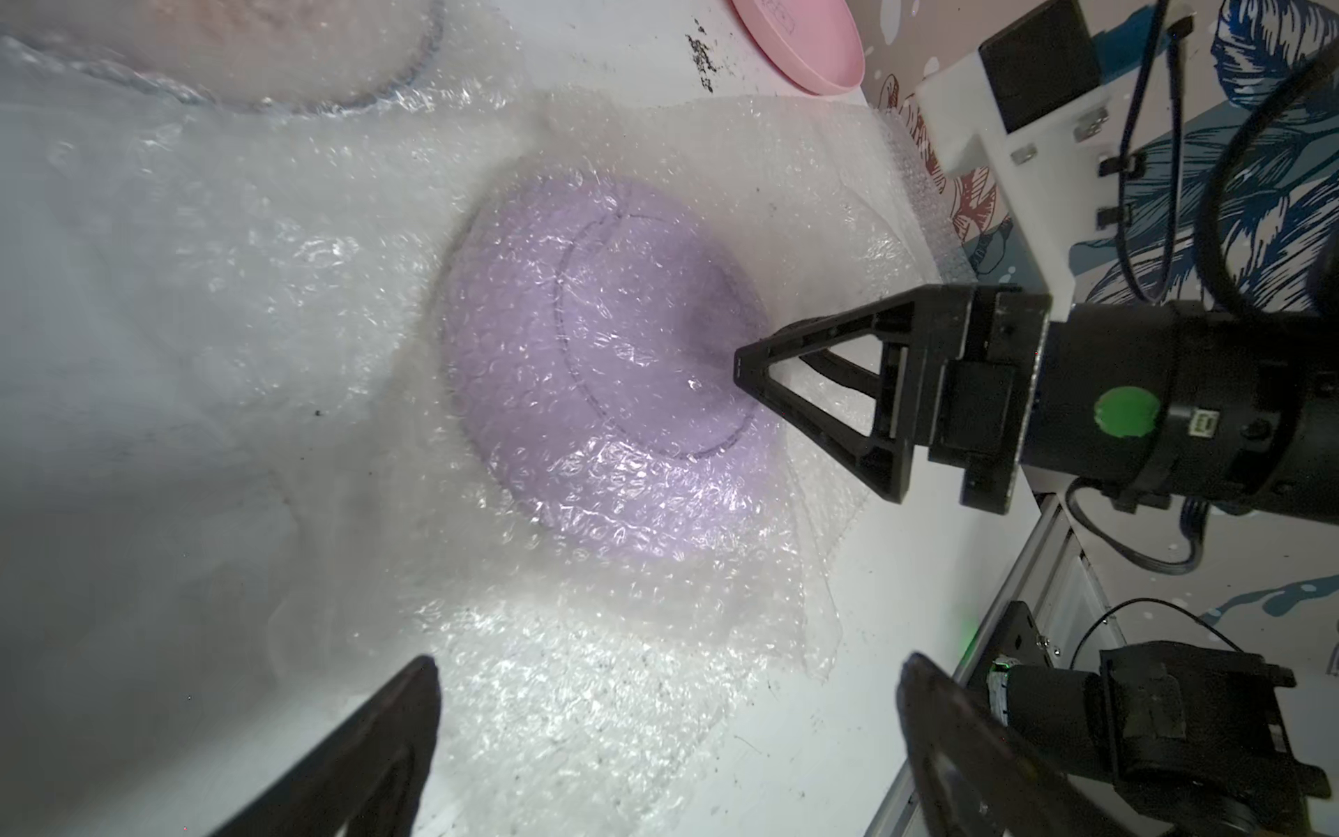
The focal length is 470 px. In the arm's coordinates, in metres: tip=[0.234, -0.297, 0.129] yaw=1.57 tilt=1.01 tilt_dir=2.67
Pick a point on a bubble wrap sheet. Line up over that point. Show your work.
Bubble wrap sheet: at (272, 234)
Spot straight below the gripper: (494, 644)
Offset right in the picture: about -0.102 m
Offset up in the picture: about 0.133 m
Picture right, in the arm's axes = (cos(yaw), sin(yaw)) = (cos(1.57), sin(1.57)) = (0.001, 1.000)
Picture up, in the arm's axes = (-sin(yaw), cos(yaw)) = (-1.000, 0.001)
Move = offset right * picture right + offset up * picture up = -0.102 * (0.001, 1.000) + 0.133 * (-1.000, 0.001) = (-0.133, -0.102) m
Target = tip + move = (0.234, -0.297) + (-0.133, -0.102) = (0.101, -0.399) m
Length of the move = sqrt((-0.133)^2 + (-0.102)^2) = 0.168 m
Lined up to begin with (within 0.02 m)? 0.168 >= 0.02, so no
